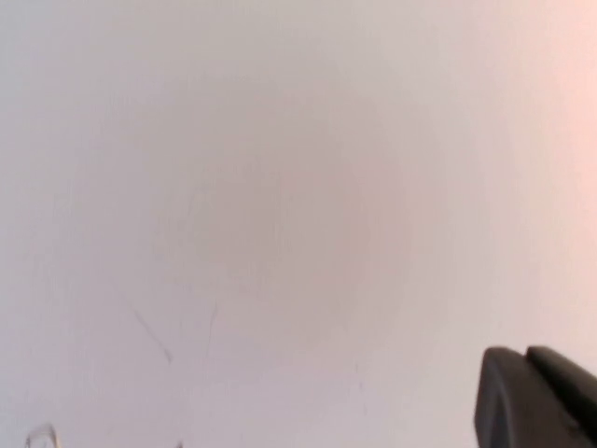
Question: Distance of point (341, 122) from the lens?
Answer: 59.3cm

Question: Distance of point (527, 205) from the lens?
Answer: 62.4cm

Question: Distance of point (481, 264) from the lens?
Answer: 62.0cm

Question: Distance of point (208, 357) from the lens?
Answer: 58.3cm

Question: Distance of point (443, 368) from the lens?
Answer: 61.7cm

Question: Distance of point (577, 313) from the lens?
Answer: 63.7cm

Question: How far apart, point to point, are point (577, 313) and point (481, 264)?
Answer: 12.6cm

